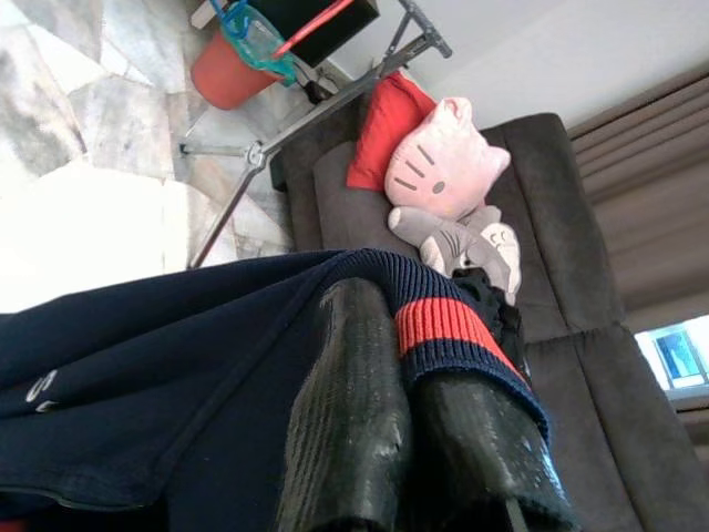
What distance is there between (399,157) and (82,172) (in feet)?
2.614

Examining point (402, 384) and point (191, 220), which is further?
point (191, 220)

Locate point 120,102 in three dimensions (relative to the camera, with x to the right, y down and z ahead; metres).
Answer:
(-0.645, -0.438, 1.199)

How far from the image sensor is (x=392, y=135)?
1.290 m

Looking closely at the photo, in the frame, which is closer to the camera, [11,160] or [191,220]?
[11,160]

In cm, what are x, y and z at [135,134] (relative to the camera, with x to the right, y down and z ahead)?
(-60.6, -35.3, 120.6)

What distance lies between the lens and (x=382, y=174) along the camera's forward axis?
4.331ft

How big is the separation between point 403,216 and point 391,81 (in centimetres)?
39.0

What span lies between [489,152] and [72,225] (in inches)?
43.87

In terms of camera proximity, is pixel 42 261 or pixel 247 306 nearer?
pixel 247 306

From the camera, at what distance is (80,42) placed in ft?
3.820

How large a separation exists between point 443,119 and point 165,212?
2.608ft

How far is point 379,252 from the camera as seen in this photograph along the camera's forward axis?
105 millimetres

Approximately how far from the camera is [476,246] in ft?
4.236

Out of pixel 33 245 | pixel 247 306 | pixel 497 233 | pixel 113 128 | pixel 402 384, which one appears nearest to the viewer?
pixel 402 384

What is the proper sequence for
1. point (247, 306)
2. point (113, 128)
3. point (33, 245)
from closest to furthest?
point (247, 306) < point (33, 245) < point (113, 128)

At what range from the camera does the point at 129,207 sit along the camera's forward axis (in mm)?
1117

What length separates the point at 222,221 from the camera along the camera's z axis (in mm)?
1169

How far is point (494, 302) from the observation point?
31.50 inches

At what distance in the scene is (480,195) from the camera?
138.0cm

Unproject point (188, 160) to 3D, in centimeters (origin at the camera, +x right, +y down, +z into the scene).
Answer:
(-50.8, -31.2, 132.9)

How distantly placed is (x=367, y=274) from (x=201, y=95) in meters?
1.567

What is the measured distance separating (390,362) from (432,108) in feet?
4.499
